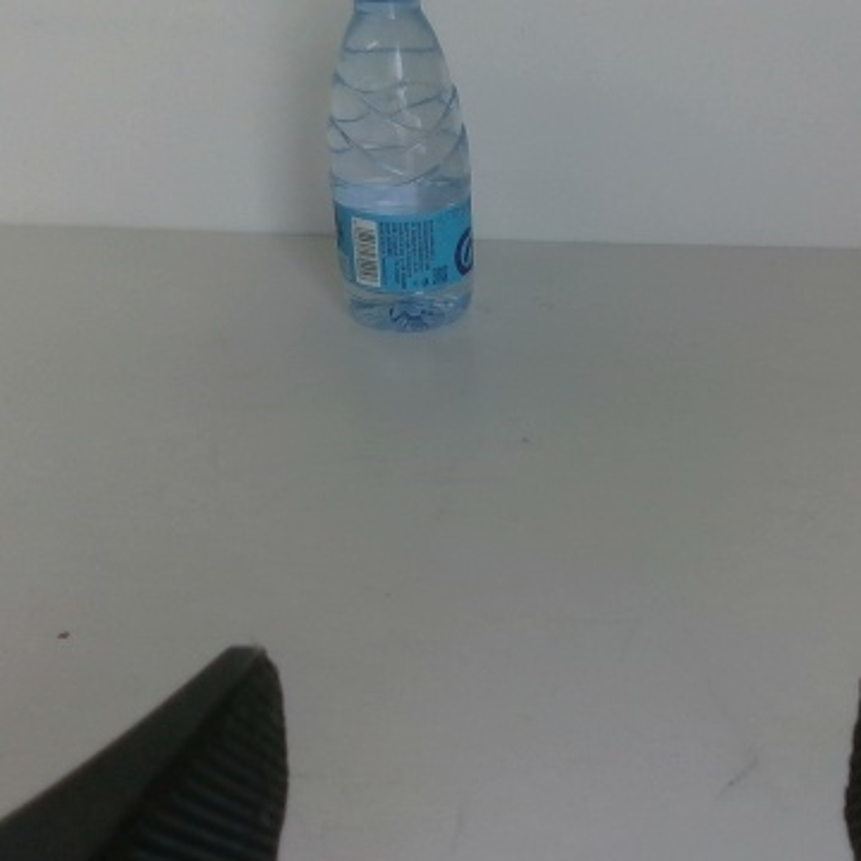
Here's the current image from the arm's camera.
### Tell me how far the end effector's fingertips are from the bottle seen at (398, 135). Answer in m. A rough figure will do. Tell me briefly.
Close to 0.41 meters.

